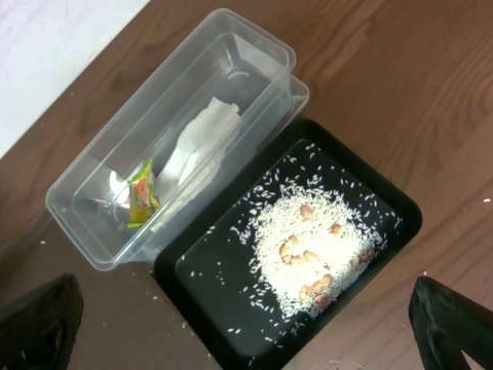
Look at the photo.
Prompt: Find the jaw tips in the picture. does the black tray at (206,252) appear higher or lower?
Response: Higher.

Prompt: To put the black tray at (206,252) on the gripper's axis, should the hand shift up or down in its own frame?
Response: down

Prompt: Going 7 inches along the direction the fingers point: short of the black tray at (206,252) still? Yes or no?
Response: Yes.

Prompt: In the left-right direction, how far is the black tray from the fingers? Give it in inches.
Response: left: 1.8

